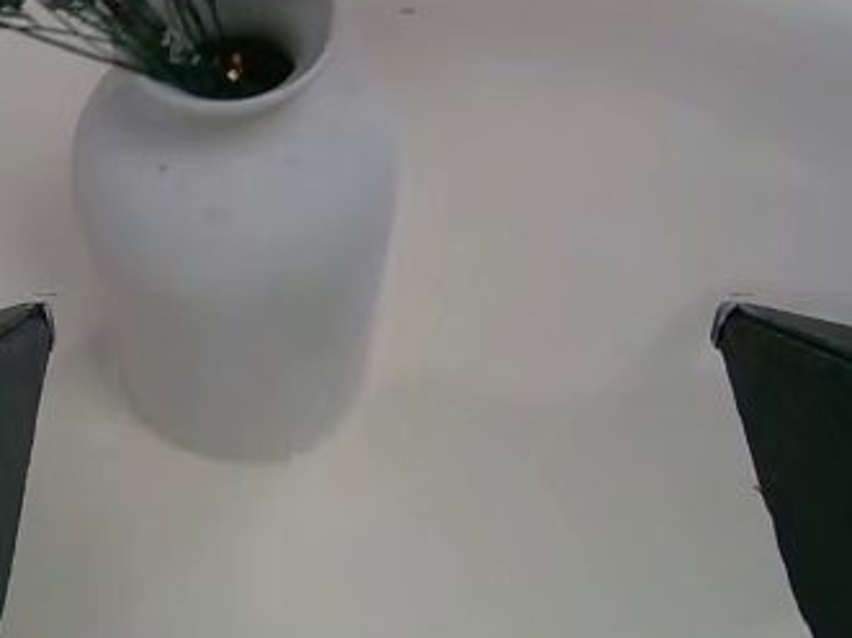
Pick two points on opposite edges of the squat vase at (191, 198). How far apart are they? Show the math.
Actual span ≈ 7.4 cm
Opposite edges: (73, 186), (393, 220)
Span in pixels = √((393 - 73)² + (220 - 186)²) = 322 px
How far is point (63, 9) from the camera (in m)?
0.163
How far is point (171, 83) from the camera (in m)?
0.194
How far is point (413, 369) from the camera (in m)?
0.317
